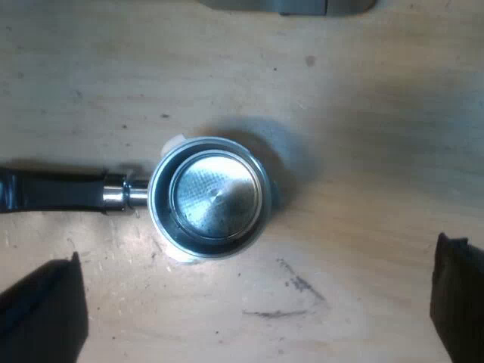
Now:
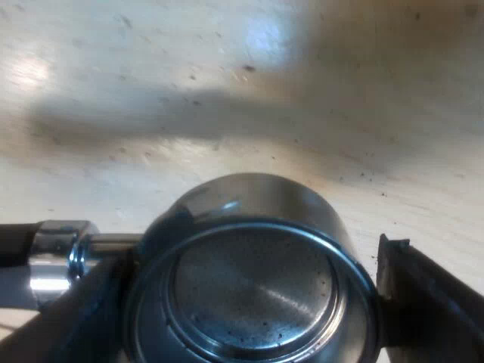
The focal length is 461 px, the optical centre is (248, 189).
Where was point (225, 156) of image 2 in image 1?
hidden
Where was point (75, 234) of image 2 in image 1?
moved
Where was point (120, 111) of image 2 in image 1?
[73, 158]
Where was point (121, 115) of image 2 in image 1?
[74, 161]
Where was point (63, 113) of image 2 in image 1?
[31, 164]
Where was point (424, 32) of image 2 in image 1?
[281, 79]
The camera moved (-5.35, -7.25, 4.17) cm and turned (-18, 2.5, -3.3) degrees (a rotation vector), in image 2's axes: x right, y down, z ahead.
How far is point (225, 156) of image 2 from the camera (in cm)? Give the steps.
Match in image 1: hidden, so can't triangulate
Estimated depth ~ 20.8 cm
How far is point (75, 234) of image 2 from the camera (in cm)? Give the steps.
Match in image 1: it moved, so can't triangulate
Estimated depth ~ 13.3 cm
